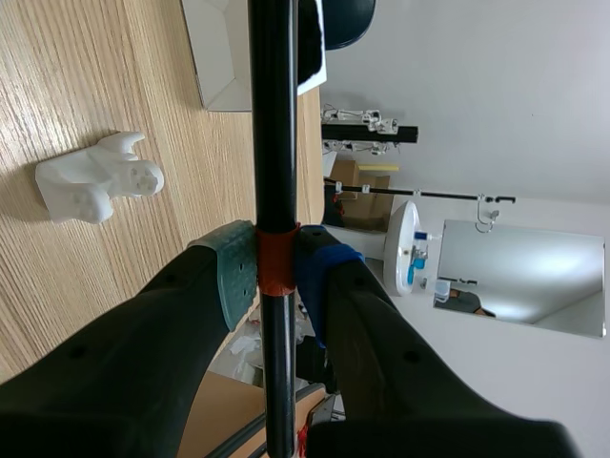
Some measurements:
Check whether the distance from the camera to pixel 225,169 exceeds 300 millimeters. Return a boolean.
true

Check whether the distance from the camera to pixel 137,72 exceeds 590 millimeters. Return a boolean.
false

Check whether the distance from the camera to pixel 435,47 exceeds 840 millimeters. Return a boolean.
true

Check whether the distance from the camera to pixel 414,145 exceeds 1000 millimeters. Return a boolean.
true

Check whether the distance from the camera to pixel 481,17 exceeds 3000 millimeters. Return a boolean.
false

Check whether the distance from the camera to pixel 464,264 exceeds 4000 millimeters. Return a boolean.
false

